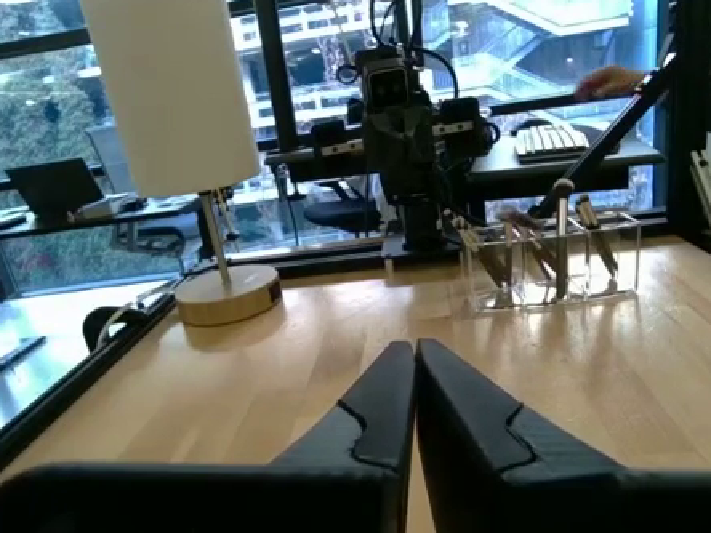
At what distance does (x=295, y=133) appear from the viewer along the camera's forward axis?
1.117 metres

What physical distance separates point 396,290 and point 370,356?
0.168 metres

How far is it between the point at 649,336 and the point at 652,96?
0.352 m

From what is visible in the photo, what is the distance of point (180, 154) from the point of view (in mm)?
610

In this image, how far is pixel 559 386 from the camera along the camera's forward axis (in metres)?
0.416

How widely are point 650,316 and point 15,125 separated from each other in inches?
146.46

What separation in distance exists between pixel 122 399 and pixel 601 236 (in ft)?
1.754

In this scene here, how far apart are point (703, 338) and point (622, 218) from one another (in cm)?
18.9

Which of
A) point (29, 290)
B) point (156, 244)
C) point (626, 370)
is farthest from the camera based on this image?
point (29, 290)

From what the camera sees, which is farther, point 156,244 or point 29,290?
point 29,290

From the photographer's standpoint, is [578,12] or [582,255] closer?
[582,255]

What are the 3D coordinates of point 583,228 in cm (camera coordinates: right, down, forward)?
(25.2, -4.2, 56.7)

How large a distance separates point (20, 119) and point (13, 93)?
0.149 metres

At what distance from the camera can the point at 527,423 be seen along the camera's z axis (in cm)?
6.8

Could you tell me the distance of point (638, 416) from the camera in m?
0.367

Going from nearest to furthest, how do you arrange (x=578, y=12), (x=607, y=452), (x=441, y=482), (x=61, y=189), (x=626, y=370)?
(x=441, y=482), (x=607, y=452), (x=626, y=370), (x=61, y=189), (x=578, y=12)

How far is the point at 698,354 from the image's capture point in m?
0.425

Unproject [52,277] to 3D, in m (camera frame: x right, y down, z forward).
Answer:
(-2.092, 0.078, 3.605)

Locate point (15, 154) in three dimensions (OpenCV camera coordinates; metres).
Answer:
(-2.117, -0.697, 3.257)

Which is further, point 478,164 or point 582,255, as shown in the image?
point 478,164

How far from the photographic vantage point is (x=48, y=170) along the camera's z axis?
7.329 feet

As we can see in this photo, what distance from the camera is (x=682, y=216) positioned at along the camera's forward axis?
0.690 metres

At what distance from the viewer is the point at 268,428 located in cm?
43.3
